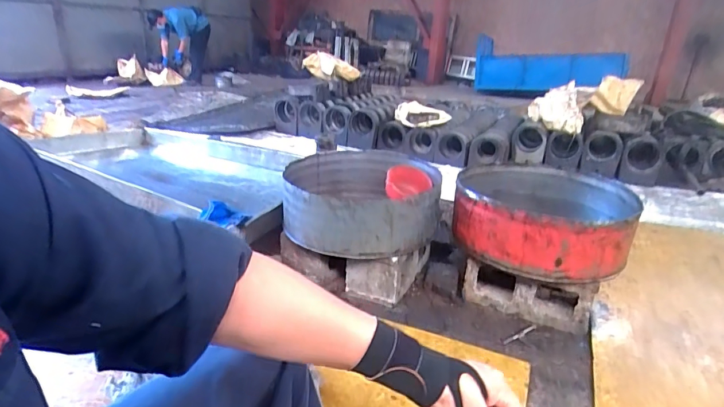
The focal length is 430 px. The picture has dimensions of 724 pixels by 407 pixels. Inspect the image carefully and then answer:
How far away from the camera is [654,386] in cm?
108.5

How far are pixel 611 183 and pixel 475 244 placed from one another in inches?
21.04

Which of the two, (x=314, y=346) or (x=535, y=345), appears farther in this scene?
(x=535, y=345)

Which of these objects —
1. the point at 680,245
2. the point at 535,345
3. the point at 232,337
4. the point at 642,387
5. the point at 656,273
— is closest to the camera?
the point at 232,337

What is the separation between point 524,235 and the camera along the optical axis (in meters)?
1.194

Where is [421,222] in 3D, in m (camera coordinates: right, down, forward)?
(0.199, 0.064, 1.429)

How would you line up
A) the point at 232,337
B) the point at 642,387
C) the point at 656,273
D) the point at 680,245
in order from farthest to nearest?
the point at 680,245 → the point at 656,273 → the point at 642,387 → the point at 232,337

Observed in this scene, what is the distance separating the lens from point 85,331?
27.3 cm

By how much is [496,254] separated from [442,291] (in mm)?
264

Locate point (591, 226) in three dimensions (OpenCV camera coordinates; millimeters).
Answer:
(602, 59, 1128)

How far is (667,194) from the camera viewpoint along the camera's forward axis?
7.691 ft

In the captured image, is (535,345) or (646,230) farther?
(646,230)

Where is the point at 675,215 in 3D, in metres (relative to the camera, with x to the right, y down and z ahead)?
(1.560, 0.061, 2.138)

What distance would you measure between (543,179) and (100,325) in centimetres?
154.8

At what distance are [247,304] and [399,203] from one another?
2.891 feet

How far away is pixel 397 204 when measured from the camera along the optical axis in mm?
1204

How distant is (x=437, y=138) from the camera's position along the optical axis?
2902 mm

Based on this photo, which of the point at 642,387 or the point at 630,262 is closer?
the point at 642,387

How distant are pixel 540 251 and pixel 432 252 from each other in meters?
0.535

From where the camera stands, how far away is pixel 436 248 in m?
1.683

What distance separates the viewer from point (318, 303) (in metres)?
0.373

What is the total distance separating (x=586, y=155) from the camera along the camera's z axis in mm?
2637

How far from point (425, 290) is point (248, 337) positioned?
1.166 meters
